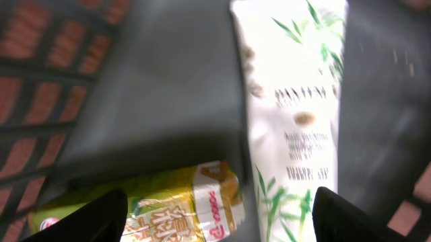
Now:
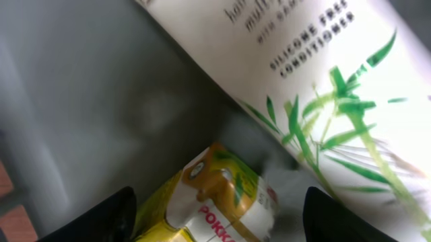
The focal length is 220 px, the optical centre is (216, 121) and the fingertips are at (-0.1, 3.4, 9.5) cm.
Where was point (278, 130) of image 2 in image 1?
[265, 194]
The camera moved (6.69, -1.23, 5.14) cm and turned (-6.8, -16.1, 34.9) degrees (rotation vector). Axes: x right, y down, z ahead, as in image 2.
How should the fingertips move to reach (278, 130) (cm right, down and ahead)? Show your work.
Match in image 1: (265, 194)
Lens distortion: small
Without the rotation = (265, 194) rotated by (6.8, 16.1, -34.9) degrees = (361, 110)
Shift in x = 361 − 278 = 83 px
Pixels from centre = 361 − 216 = 145 px
Depth = (focal length × move right − pixels from centre × move ahead) / shift = (220 × 6.69 − 145 × 5.14) / 83 = (1471.8 − 745.3) / 83 = 726.5 / 83 = 8.8 cm
Right of the camera = (x − centre x) × depth / focal length = (278 − 216) × 8.8 / 220 = 2.5 cm
Down from the camera = (y − centre y) × depth / focal length = (130 − 121) × 8.8 / 220 = 0.4 cm
Offset = (right, down, depth) − fingertips = (2.5, 0.4, 8.8) − (-0.1, 3.4, 9.5) = (2.6, -3.0, -0.7) cm
Is that point where the fingertips would close? no
